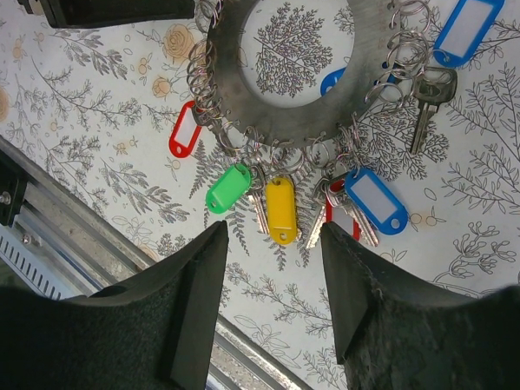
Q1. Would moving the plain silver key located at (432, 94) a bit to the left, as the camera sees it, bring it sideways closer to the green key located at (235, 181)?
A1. yes

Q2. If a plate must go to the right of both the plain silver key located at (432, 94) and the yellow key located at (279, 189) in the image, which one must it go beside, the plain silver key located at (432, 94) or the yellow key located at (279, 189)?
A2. the plain silver key

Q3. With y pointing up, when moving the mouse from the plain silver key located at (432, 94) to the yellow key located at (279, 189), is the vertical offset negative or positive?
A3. negative

